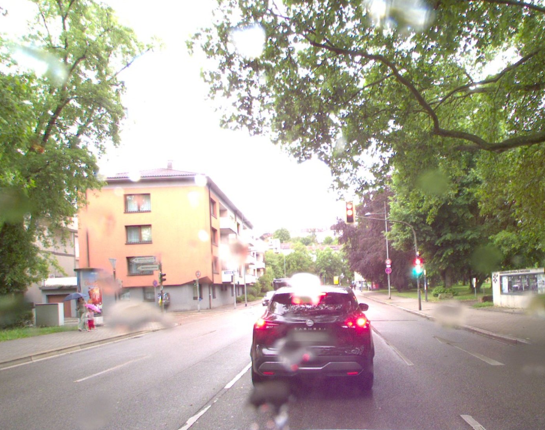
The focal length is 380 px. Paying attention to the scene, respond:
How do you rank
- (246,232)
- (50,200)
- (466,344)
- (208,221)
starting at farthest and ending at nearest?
(246,232)
(208,221)
(50,200)
(466,344)

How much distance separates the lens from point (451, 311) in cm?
1843

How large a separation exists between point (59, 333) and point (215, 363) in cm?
1141

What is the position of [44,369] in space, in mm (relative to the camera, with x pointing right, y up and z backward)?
(-5189, -3540, -9021)

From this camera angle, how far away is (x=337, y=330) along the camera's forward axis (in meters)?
4.97

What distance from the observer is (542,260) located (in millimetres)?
33098

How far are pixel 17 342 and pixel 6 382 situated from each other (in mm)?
6694

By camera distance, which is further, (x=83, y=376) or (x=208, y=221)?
(x=208, y=221)

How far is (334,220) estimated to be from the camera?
67.3 meters

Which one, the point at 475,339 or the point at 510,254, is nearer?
the point at 475,339

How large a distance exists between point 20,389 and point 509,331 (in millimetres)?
11846

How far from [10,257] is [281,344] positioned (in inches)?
711

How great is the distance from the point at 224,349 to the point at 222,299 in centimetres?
3191

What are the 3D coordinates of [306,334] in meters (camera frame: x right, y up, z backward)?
(0.47, -1.61, -5.00)

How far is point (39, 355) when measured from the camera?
10974 millimetres

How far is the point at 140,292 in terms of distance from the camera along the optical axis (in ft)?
116

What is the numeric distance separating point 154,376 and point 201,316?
67.7ft

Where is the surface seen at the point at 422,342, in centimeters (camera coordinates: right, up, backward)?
(413, -341, -962)

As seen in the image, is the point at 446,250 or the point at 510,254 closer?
the point at 510,254

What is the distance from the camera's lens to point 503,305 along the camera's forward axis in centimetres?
1748

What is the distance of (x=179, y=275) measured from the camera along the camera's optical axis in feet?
115

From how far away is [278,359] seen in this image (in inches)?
199

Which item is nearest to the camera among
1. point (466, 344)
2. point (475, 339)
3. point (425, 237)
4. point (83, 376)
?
point (83, 376)
